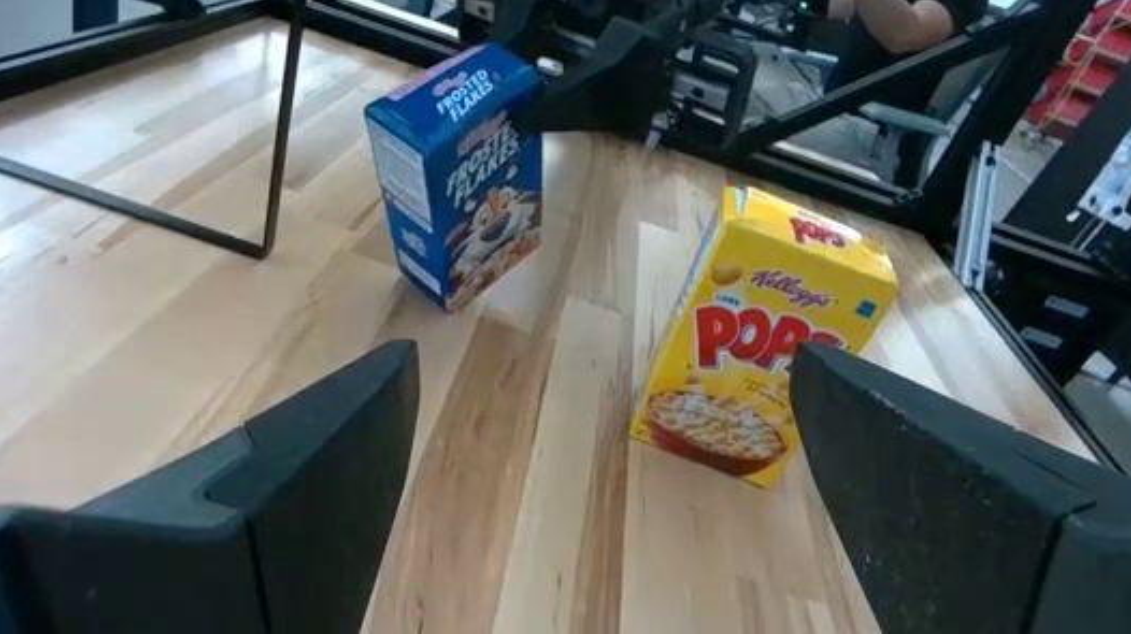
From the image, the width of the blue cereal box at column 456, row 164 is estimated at 3.1 inches.
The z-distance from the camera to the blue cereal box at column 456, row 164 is 12.0 inches.
